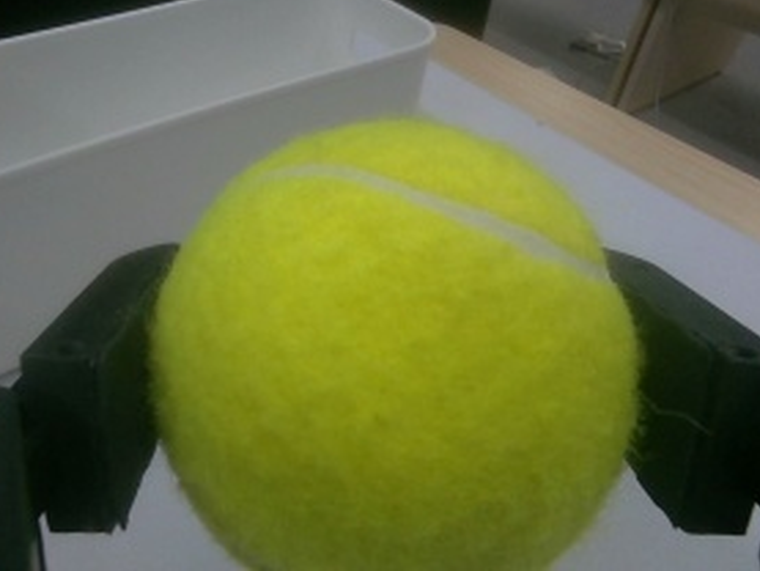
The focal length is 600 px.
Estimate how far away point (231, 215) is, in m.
0.07
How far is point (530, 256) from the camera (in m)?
0.07
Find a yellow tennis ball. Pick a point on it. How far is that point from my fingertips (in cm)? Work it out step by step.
Where the fingertips would meet: at (369, 276), depth ≈ 11.2 cm
Yellow tennis ball: at (393, 355), depth ≈ 6.1 cm
Ahead = object depth − fingertip depth = 6.1 − 11.2 = -5.1 cm
Right of the fingertips ≈ -0.2 cm
Down from the fingertips ≈ 0.5 cm
Distance = √(ahead² + right² + down²) = √((-5.1)² + (-0.2)² + 0.5²) = 5.1 cm
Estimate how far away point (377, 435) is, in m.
0.06
